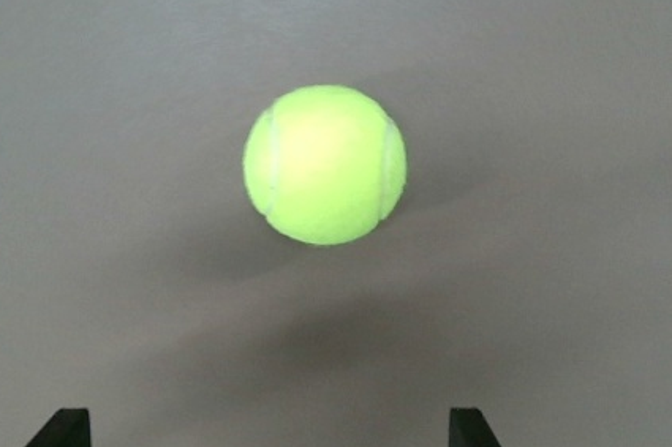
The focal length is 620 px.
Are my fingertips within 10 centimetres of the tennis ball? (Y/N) Y
